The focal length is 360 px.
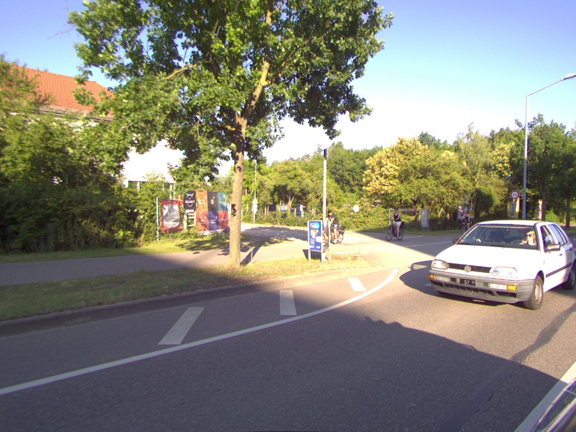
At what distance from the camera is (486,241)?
8.03 metres

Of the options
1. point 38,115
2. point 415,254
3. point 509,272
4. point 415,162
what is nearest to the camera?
point 509,272

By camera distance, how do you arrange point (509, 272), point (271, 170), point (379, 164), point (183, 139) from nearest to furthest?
point (509, 272) → point (183, 139) → point (379, 164) → point (271, 170)

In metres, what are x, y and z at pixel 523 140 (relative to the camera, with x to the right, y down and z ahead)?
(17.90, -5.49, 27.18)

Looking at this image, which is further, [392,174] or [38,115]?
[392,174]

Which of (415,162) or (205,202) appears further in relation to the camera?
(415,162)

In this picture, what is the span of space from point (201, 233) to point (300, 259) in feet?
35.1

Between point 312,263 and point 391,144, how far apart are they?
102 ft

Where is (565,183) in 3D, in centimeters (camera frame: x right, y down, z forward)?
(2681, -307, 3463)

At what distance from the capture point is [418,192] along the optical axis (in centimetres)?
3135

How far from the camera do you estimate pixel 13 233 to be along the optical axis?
12.2 meters

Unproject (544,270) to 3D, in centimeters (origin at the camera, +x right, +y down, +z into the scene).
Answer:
(435, 89, 608)

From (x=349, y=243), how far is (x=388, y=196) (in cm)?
2261

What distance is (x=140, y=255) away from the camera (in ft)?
36.4

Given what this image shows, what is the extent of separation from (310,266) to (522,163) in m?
28.2

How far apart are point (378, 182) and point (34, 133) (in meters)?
27.4

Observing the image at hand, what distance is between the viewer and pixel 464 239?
7364 millimetres

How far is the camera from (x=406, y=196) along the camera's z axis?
1237 inches

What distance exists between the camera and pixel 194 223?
19.7 metres

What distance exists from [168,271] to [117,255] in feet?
11.6

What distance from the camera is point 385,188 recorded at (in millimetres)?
33941

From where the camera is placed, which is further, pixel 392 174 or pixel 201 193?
pixel 392 174

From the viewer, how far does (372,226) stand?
30357mm
